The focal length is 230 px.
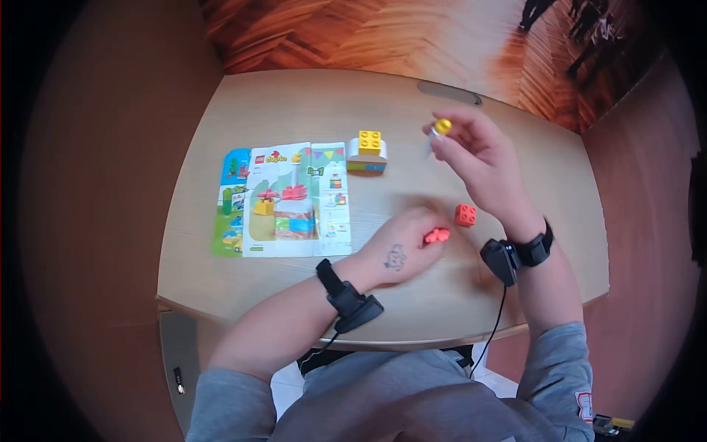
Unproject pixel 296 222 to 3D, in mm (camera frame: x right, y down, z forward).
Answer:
(-105, 16, 346)

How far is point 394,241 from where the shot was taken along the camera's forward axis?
0.28m

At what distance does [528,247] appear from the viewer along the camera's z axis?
0.671ft

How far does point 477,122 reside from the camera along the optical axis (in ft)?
0.60

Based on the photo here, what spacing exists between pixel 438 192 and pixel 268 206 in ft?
0.95

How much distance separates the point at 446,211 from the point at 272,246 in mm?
292

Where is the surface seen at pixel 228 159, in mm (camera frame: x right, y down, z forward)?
(-256, -101, 368)

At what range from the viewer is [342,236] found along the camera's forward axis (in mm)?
347

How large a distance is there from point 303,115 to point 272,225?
0.23 meters

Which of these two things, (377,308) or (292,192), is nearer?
(377,308)

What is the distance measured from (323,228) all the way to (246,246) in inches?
5.22

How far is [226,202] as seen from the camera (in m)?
0.35

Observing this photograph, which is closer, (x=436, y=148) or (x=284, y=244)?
(x=436, y=148)

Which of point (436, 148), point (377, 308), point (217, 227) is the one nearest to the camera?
point (436, 148)

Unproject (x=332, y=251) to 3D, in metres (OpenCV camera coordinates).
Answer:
(-0.046, 0.060, 0.336)

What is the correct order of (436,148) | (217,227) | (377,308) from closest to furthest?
(436,148) → (377,308) → (217,227)

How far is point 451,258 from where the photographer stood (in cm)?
34.4

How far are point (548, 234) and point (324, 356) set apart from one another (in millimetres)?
439

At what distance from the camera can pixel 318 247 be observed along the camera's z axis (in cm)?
33.8

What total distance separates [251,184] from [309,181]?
10.4 centimetres

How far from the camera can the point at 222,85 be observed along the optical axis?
1.385 ft

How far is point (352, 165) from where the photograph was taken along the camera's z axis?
0.36 meters

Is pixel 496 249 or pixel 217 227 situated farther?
pixel 217 227
